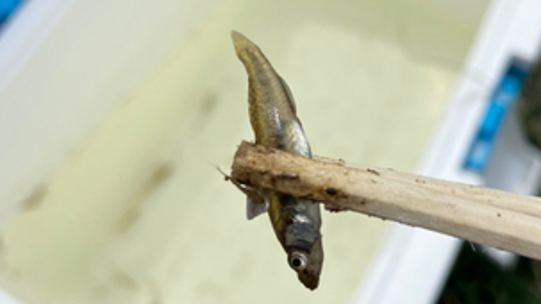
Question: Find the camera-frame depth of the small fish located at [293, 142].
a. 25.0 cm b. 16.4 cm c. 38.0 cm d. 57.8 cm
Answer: b. 16.4 cm

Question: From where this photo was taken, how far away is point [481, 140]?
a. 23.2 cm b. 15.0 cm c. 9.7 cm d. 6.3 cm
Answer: a. 23.2 cm

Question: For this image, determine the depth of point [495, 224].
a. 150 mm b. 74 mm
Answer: a. 150 mm

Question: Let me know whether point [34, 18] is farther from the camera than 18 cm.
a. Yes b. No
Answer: a. Yes

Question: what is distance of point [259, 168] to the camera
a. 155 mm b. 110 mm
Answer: a. 155 mm

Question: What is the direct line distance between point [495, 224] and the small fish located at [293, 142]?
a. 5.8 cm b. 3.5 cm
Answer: b. 3.5 cm

